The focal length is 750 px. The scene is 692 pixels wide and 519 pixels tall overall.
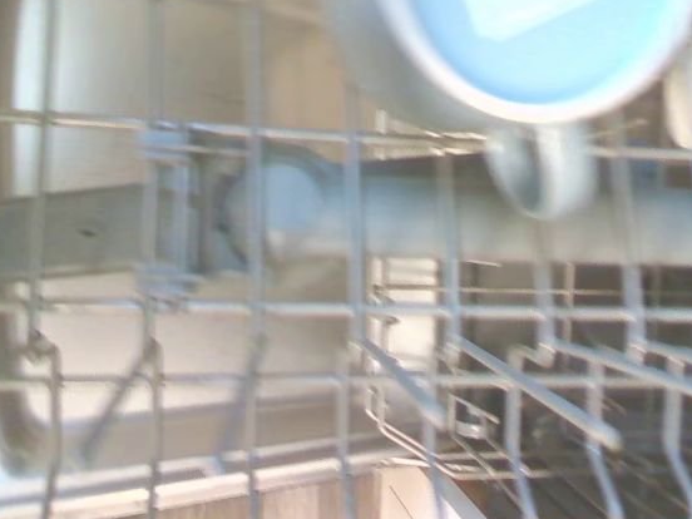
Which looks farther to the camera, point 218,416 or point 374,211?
point 218,416

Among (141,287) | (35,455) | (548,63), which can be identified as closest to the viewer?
(548,63)

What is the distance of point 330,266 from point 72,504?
1.191ft

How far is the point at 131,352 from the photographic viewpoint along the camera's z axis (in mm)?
543

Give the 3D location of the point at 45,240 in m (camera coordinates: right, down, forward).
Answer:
(-0.102, -0.007, 0.263)

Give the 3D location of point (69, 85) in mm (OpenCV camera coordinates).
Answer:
(-184, -116, 516)

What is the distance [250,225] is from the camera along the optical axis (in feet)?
0.797

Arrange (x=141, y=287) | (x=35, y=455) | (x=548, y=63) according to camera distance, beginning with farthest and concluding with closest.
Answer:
1. (x=35, y=455)
2. (x=141, y=287)
3. (x=548, y=63)

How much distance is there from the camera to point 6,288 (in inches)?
11.19

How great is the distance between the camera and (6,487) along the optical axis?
512mm

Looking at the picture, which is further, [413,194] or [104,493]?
[104,493]

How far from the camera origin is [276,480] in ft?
1.900

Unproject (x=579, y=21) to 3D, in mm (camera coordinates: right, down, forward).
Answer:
(53, -54, 170)

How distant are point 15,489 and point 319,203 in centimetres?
38.1

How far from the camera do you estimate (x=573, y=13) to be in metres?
0.169

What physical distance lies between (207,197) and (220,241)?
0.60 inches

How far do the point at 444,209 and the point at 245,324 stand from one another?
338mm

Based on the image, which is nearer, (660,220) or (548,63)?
(548,63)

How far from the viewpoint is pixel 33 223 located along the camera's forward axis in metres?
0.263

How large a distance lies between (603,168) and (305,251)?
0.356 feet

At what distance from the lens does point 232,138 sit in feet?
0.827

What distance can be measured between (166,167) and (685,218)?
0.178 metres

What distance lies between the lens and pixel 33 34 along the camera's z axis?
1.659 feet
